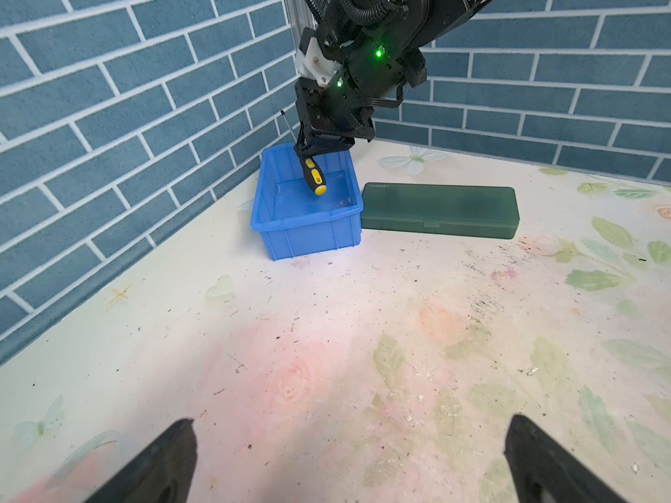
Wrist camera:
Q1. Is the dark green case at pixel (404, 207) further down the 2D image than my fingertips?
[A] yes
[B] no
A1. [B] no

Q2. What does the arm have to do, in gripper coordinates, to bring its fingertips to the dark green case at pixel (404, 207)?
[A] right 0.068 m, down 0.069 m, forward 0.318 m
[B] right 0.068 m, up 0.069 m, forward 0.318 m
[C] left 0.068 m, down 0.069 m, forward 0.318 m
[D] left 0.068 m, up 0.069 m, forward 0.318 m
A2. [A] right 0.068 m, down 0.069 m, forward 0.318 m

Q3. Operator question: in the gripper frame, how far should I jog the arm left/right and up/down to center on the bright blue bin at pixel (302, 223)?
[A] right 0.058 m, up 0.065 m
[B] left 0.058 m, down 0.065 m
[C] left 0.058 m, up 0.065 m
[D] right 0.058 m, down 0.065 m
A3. [B] left 0.058 m, down 0.065 m

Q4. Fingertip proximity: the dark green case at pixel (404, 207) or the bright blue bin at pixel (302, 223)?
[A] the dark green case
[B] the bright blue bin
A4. [B] the bright blue bin

